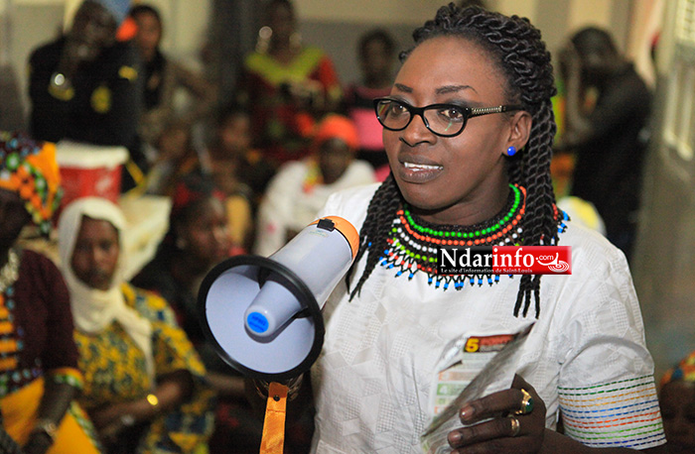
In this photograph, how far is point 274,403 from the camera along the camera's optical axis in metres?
1.24

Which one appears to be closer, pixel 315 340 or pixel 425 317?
pixel 315 340

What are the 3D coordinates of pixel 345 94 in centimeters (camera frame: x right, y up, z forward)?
(-2, 90, 489)

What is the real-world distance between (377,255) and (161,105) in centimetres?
233

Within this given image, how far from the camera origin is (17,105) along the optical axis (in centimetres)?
255

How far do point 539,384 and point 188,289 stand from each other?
2.01m

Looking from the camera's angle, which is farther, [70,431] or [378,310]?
[70,431]

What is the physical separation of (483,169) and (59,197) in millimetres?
1626

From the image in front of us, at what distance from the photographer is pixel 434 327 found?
1.34 metres

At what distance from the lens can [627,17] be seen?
356 centimetres

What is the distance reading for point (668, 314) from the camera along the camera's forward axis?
10.5 feet

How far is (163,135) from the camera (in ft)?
11.3

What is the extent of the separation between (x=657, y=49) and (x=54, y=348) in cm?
297

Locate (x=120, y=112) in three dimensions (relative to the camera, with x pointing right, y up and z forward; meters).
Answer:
(-0.93, 0.47, 2.96)

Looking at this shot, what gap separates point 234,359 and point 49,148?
4.94ft

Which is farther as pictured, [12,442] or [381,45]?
[381,45]

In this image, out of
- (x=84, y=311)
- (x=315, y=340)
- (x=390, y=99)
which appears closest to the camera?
(x=315, y=340)

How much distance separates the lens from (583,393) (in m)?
1.29

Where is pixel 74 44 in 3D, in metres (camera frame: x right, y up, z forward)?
(-1.03, 0.69, 2.72)

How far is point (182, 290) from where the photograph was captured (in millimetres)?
3057

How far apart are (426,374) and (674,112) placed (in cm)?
252

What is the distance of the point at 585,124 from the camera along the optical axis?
3.77 metres

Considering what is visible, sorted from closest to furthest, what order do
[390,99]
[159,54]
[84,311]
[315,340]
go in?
[315,340], [390,99], [84,311], [159,54]
